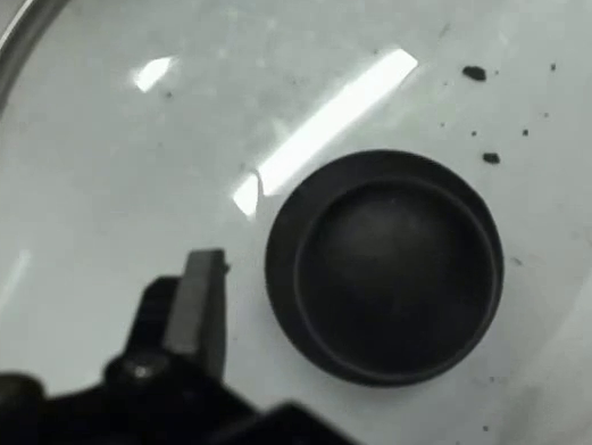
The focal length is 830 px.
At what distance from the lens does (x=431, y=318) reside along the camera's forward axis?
0.192 metres

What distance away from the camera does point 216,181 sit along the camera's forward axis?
0.818 feet

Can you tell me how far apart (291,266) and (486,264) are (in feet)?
0.149

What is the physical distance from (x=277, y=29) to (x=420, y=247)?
3.58 inches

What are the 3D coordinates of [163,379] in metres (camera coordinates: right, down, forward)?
(-0.018, 0.021, 0.113)

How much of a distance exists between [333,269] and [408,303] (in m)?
0.019

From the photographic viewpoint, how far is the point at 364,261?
192 mm

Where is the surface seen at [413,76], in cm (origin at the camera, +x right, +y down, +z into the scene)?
(3.5, -4.3, 24.6)

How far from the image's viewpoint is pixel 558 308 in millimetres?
245

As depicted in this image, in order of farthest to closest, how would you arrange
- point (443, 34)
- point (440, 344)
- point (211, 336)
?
point (443, 34)
point (440, 344)
point (211, 336)

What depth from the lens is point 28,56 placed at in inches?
9.86

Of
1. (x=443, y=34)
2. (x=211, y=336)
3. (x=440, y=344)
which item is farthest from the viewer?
(x=443, y=34)

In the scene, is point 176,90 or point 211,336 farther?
point 176,90

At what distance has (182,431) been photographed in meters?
0.104

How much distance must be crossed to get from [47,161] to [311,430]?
0.178m

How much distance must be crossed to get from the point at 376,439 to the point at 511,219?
0.076 metres

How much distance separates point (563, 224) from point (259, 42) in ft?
0.343

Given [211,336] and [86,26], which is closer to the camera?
[211,336]

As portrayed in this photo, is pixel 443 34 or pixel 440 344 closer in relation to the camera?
pixel 440 344

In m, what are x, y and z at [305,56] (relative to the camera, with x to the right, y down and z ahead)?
(0.003, -0.050, 0.247)

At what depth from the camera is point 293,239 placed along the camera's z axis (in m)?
0.197

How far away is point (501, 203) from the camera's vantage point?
0.246 meters

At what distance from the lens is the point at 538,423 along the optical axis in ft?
0.808
